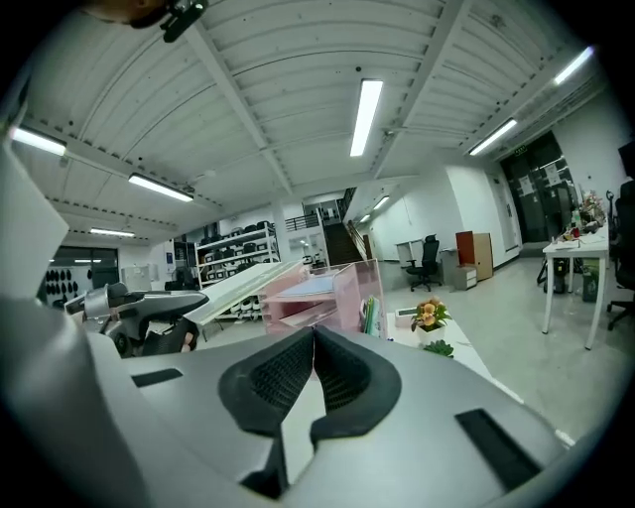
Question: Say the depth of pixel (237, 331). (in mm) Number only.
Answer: 2380

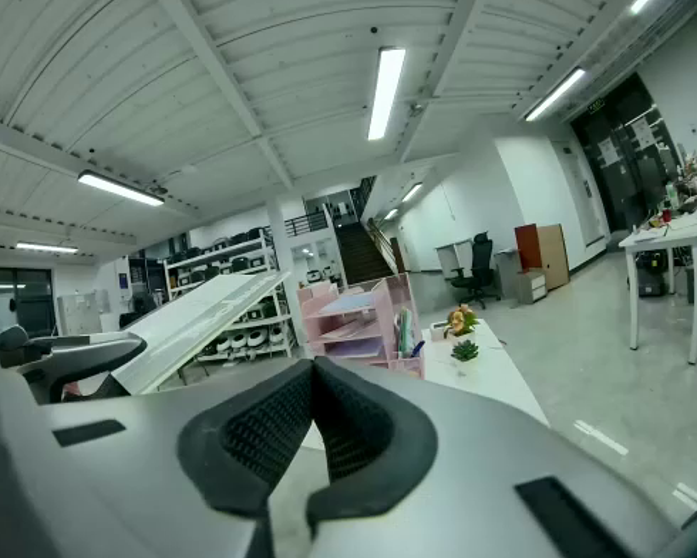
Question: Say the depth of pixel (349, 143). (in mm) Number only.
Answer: 2759

